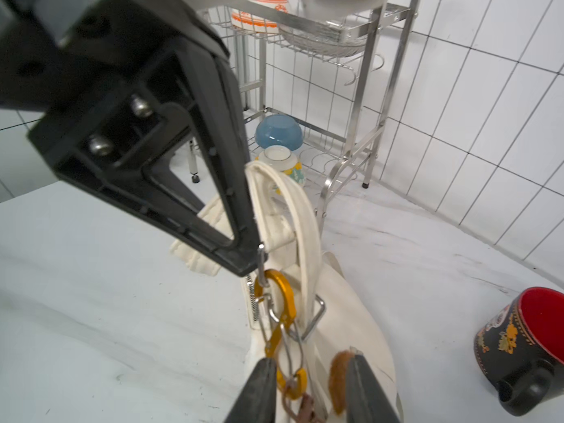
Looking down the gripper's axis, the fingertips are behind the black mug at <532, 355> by 155 mm.
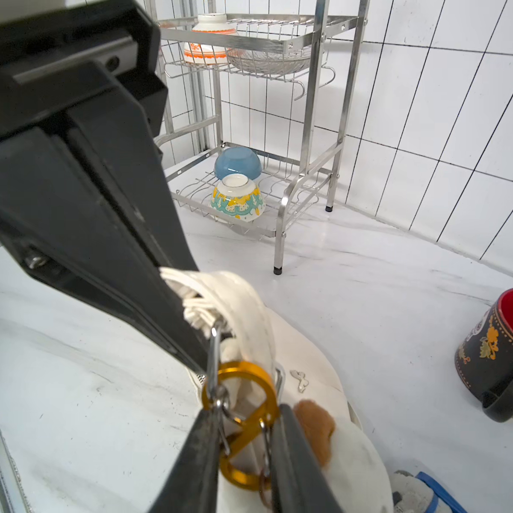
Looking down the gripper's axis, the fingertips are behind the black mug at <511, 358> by 170 mm.
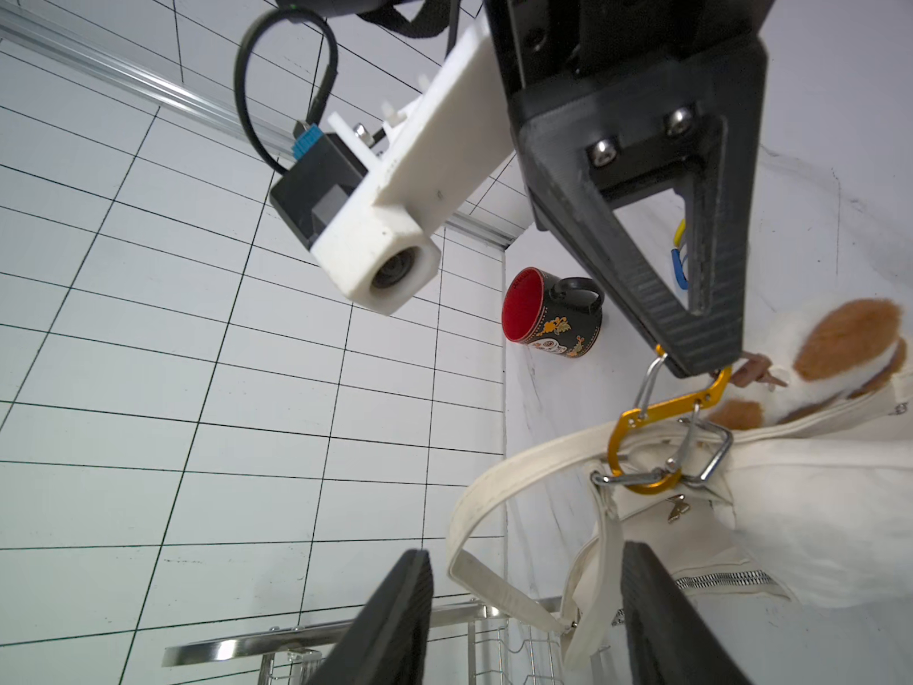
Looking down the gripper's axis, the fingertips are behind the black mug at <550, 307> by 395 mm.
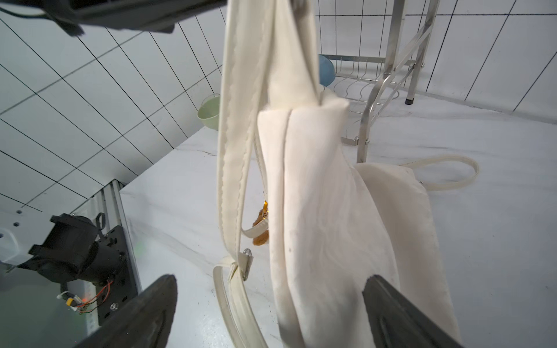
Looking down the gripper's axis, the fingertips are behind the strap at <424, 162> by 260 mm.
